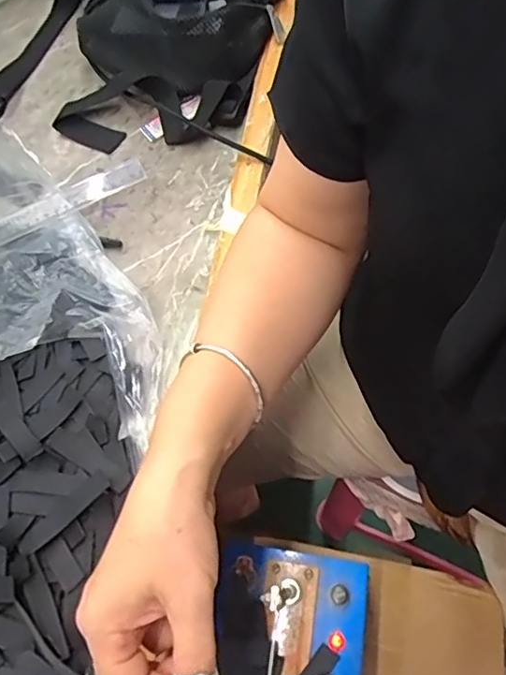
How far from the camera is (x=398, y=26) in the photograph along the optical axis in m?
0.21

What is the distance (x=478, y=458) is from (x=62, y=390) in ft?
1.04

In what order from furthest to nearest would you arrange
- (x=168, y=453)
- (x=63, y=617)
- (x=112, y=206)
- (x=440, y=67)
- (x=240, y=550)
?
(x=112, y=206) → (x=240, y=550) → (x=63, y=617) → (x=168, y=453) → (x=440, y=67)

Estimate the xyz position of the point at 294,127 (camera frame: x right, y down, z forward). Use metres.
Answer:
(0.024, -0.125, 0.316)

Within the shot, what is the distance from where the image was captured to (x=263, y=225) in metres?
0.38

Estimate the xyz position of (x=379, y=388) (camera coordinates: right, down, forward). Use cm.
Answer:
(9.7, 3.8, 42.0)

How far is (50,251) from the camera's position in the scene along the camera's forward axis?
1.622 ft

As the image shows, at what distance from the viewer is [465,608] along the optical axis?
0.52m

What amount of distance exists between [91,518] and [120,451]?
0.05m

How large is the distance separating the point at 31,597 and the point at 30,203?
352 mm

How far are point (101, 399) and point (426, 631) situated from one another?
360 mm

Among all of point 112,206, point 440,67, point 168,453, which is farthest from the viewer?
point 112,206

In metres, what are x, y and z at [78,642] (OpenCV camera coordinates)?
(-0.113, 0.196, 0.384)

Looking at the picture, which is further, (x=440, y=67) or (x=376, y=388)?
(x=376, y=388)

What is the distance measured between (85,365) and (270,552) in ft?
0.69

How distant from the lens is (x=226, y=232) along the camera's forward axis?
1.575ft

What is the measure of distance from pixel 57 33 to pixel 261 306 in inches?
22.18

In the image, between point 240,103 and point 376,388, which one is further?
point 240,103

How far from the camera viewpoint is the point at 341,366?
505 millimetres

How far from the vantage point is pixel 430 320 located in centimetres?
30.4

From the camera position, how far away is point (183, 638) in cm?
28.1

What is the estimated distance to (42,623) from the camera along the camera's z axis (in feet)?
1.27

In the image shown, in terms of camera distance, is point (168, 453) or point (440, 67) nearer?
point (440, 67)
